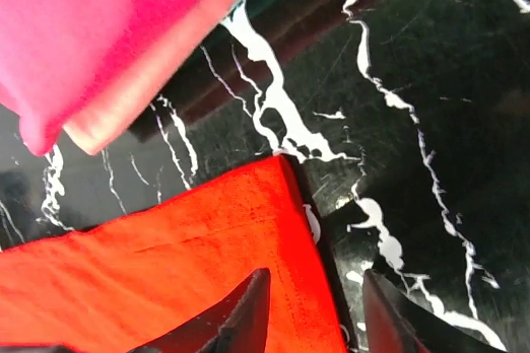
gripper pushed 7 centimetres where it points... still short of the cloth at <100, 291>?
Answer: no
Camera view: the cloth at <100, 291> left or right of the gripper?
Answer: The answer is left.
